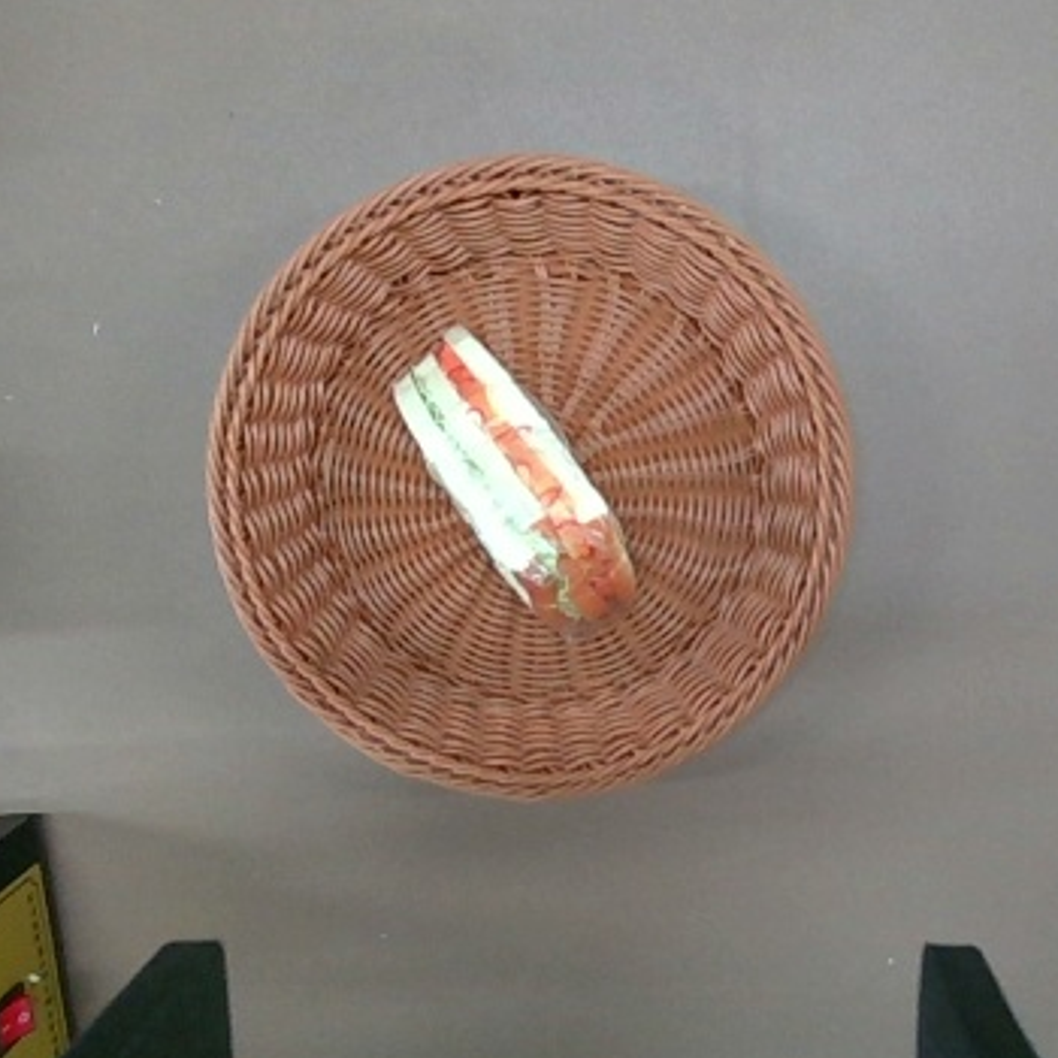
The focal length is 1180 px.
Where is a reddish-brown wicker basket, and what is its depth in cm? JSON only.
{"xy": [633, 312], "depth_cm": 56.5}
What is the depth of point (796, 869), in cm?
62.8
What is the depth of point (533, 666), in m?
0.59
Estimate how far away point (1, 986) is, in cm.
56.4
